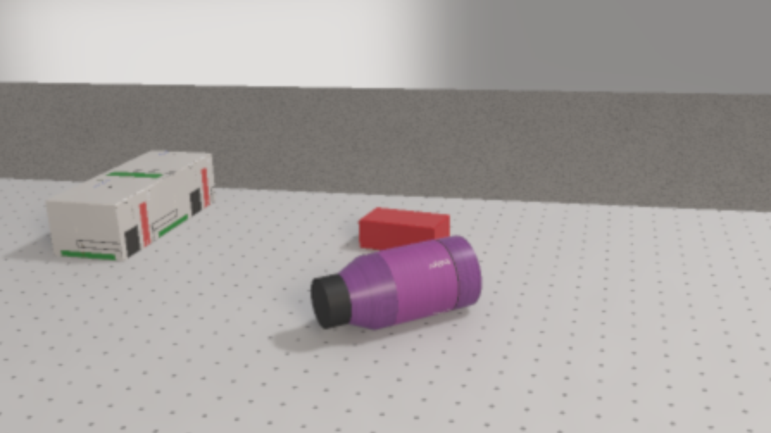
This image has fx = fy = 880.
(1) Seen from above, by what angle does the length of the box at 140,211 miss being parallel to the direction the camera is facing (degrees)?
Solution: 17
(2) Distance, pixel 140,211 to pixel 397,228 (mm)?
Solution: 192
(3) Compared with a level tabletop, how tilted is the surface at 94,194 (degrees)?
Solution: 1
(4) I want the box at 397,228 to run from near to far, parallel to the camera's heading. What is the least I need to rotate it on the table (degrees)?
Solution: 66
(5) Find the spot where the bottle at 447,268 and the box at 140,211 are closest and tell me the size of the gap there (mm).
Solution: 189
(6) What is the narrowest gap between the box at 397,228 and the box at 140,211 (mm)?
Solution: 159
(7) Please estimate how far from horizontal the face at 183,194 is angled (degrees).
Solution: 90
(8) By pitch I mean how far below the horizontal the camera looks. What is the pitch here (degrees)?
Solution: 19
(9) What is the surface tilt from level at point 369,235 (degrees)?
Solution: 90
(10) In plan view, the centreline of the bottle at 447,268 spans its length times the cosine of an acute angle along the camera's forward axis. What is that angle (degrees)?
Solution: 64
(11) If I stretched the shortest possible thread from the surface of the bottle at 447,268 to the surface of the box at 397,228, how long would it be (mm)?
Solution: 59
